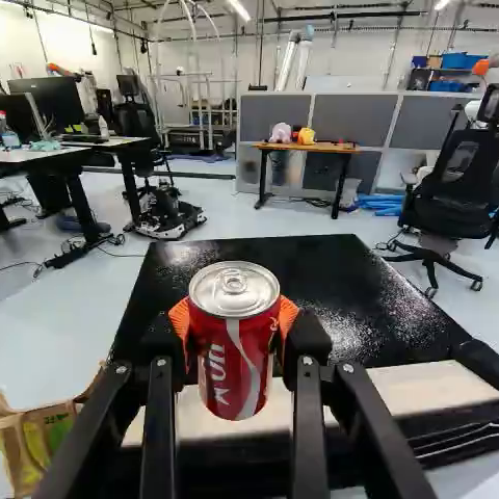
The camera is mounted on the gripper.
Any idea how wide the red drink can at (233, 295) is?
[1] 4.7 centimeters
[2] 2.8 centimeters
Answer: 1
Please, the length of the red drink can at (233, 295)?
[1] 6.1 centimeters
[2] 1.6 centimeters
[3] 3.2 centimeters
[4] 11.8 centimeters
Answer: 4
